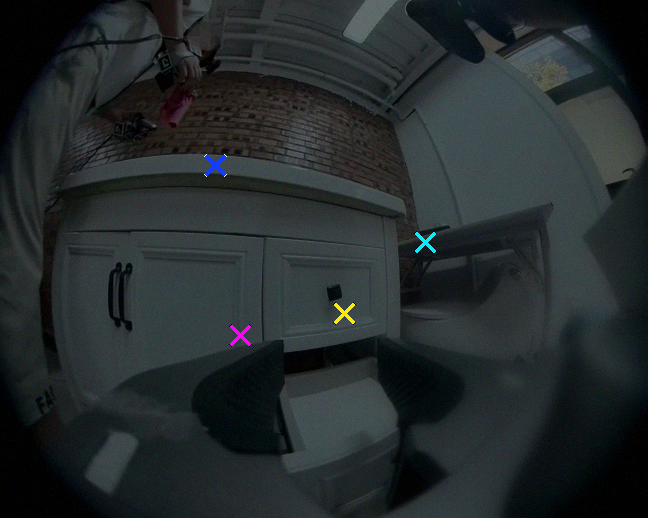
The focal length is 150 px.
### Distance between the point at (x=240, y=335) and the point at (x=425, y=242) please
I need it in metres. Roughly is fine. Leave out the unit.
0.68

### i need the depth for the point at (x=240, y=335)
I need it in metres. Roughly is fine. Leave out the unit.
0.24

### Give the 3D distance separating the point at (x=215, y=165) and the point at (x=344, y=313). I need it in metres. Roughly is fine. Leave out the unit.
0.40

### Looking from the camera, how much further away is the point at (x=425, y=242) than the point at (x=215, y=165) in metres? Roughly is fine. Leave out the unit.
0.34

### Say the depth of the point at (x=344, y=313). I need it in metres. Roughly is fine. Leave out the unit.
0.32

